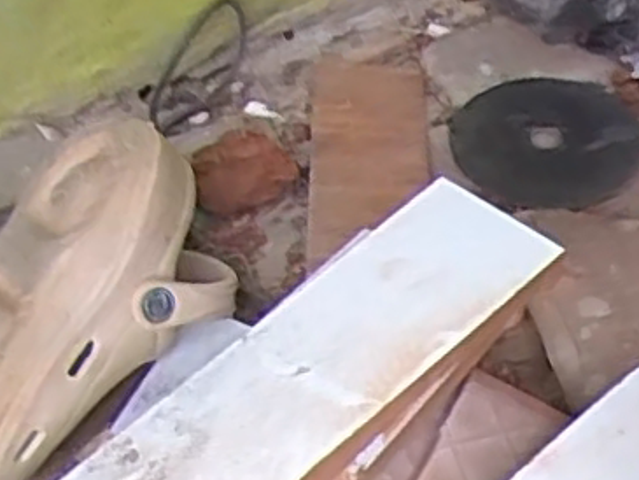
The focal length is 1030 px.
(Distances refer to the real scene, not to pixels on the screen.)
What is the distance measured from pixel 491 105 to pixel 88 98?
20.8 cm

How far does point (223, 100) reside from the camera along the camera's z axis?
22.08 inches

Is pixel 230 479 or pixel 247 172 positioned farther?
pixel 247 172

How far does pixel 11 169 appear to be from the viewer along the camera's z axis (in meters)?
0.526

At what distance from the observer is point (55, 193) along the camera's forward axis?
1.400ft

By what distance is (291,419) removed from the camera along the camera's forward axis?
0.347 metres

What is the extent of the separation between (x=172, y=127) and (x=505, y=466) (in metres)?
0.256

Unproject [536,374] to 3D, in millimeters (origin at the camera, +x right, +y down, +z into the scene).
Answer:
(98, 61, 465)

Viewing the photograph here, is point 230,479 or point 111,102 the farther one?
point 111,102

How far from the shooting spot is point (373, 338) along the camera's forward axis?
14.16 inches

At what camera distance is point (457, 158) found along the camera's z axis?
1.678ft

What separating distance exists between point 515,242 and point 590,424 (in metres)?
0.069

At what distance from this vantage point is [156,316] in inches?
16.10

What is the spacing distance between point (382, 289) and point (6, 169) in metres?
0.237

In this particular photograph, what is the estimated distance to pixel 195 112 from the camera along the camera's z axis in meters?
0.548

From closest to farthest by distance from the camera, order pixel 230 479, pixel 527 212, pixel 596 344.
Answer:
pixel 230 479 → pixel 596 344 → pixel 527 212

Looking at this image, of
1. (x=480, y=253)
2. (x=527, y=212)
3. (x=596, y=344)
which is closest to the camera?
(x=480, y=253)

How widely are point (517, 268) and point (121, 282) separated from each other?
0.494 ft

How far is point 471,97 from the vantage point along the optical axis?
562 millimetres

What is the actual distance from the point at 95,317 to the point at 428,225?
13.2 cm

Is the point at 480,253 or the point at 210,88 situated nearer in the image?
the point at 480,253

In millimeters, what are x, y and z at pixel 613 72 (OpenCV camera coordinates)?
(159, -90, 554)

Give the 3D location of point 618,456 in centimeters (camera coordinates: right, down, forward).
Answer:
(10.2, 7.3, 34.6)
